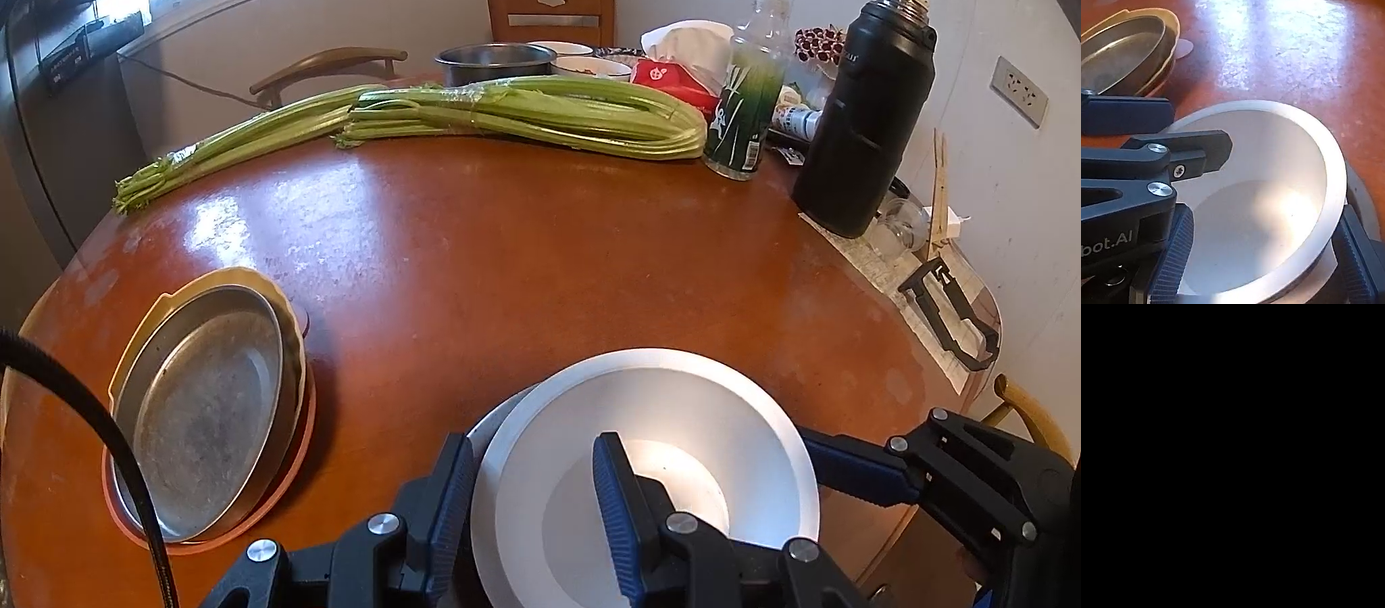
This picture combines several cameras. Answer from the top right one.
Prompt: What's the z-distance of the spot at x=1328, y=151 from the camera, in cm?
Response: 12.8 centimeters

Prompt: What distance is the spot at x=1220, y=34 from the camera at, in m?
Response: 0.370 meters

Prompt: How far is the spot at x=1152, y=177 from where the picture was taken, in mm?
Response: 102 millimeters

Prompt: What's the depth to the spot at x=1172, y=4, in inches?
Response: 17.8 inches

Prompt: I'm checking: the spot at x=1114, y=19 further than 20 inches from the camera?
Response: no

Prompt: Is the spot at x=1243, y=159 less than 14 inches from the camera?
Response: yes

